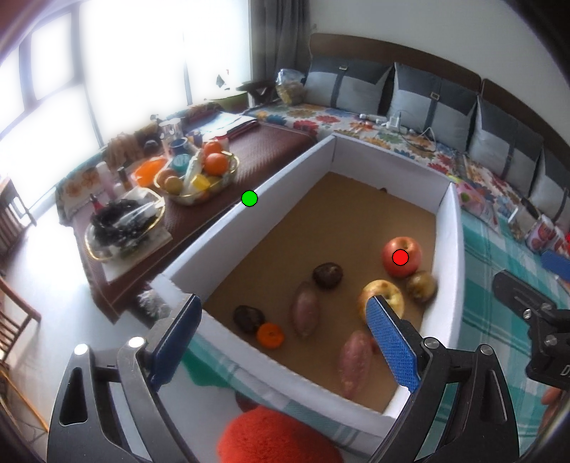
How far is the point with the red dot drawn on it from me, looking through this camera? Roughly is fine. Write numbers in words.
two hundred eighty-four millimetres

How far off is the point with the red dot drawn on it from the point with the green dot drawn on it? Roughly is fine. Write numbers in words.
two hundred thirty-one millimetres

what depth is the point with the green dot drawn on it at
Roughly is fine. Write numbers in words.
two hundred ninety-four millimetres

